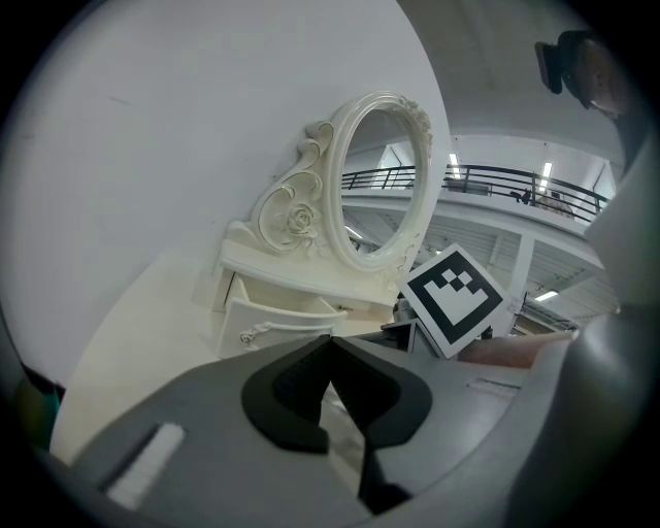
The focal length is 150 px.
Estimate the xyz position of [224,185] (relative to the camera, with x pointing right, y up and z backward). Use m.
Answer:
(-0.207, 0.154, -0.253)

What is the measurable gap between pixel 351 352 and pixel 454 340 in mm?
62

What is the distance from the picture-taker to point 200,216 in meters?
0.244

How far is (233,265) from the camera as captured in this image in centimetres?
17.4

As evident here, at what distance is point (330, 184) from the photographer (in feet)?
1.107

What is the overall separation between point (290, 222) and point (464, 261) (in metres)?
0.295

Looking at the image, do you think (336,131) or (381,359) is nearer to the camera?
(381,359)

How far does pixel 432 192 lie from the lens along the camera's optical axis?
28.11 inches

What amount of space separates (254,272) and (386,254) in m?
0.523

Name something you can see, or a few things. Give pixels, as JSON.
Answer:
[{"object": "open drawer", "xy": [275, 315]}, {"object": "oval mirror", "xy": [375, 180]}]

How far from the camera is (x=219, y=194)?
25.3 cm

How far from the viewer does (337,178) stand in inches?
13.47

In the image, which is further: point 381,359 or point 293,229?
point 293,229

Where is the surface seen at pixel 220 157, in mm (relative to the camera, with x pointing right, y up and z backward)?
(-212, 206, -230)

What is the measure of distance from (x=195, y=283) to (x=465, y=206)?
365.1 cm

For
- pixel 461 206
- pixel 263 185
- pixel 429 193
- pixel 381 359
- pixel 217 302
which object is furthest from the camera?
pixel 461 206

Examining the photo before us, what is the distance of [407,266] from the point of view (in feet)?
2.414

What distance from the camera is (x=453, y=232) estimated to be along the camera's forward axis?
3.170 m
